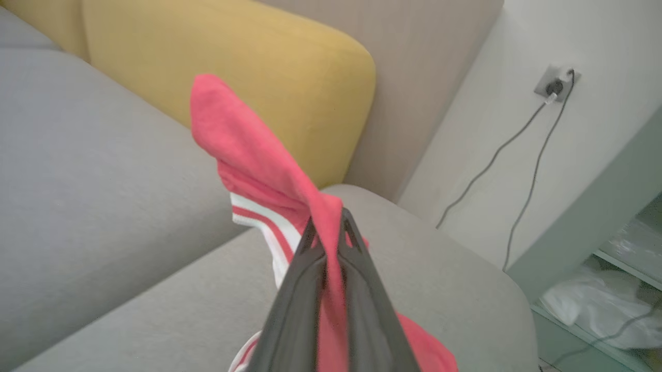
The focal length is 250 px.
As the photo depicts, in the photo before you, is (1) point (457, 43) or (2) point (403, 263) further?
(1) point (457, 43)

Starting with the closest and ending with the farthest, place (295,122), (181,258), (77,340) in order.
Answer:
(77,340) → (181,258) → (295,122)

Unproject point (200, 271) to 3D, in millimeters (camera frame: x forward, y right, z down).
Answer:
(366, -190, 109)

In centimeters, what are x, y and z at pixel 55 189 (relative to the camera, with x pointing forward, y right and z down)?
(42.5, -49.1, -1.4)

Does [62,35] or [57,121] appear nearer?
[57,121]

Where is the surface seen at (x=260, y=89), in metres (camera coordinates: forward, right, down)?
(0.560, -0.156, -0.241)

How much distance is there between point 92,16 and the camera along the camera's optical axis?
2.582 feet

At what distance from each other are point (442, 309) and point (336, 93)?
506 millimetres

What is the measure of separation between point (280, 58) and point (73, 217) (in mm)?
480

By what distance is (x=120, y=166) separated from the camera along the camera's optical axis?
528mm

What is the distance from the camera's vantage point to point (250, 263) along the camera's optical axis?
15.59 inches

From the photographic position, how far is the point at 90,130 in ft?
1.995

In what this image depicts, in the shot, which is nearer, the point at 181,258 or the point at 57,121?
the point at 181,258

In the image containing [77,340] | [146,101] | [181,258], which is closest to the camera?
[77,340]

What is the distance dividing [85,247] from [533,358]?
731 mm

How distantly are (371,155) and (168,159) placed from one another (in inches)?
22.31

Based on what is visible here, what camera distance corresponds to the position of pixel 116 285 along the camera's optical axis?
1.223ft

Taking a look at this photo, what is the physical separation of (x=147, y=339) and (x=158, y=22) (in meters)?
0.793

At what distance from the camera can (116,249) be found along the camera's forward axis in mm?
390

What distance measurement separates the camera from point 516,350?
401 mm

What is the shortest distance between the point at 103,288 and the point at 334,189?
1.642ft

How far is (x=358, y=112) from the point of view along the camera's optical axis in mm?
715

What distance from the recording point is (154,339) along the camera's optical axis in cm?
27.6
